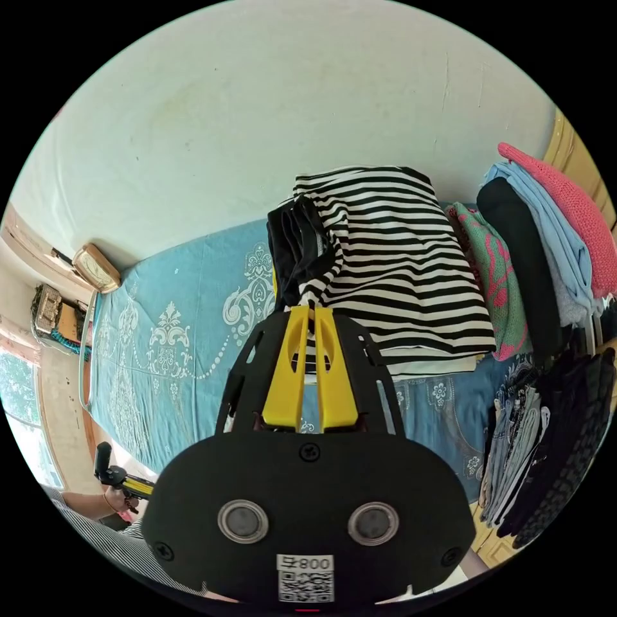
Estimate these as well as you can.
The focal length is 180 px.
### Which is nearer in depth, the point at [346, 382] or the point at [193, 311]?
the point at [346, 382]

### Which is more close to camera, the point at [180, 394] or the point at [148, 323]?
the point at [180, 394]

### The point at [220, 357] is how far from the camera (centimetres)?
42.2 cm

